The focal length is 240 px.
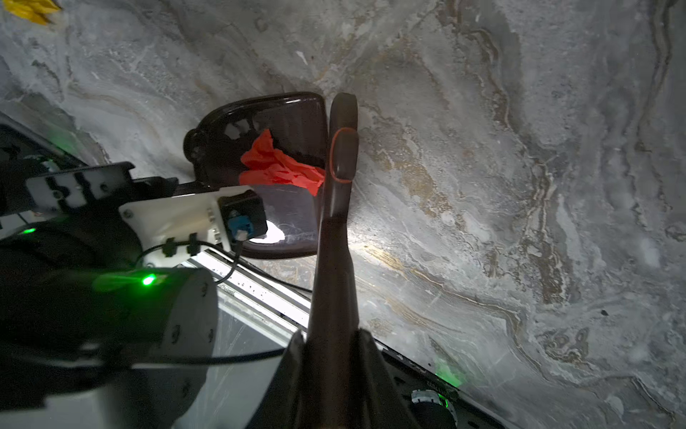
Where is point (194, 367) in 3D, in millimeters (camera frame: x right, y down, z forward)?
(-64, 70, 113)

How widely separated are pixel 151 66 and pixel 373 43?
25.3 cm

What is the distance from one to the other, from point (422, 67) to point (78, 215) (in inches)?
11.33

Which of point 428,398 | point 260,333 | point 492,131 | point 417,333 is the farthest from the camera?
point 260,333

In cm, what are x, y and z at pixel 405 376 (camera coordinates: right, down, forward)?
(2.3, 4.8, 7.3)

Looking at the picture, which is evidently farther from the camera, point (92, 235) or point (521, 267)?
point (521, 267)

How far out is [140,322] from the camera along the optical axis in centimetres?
9.0

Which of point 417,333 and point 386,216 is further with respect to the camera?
point 417,333

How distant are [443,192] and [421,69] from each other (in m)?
0.11

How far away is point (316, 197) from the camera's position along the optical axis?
10.84 inches

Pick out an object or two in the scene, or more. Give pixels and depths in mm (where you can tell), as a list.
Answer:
- matching brush [335, 208]
- red scrap [278, 165]: 256 mm

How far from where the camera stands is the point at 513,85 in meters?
0.21

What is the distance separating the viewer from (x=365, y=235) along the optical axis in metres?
0.28

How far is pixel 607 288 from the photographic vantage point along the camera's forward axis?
24.4cm

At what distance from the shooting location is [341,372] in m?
0.08

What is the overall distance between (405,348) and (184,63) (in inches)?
16.45

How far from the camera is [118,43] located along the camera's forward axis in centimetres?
27.7

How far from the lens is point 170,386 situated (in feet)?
0.31
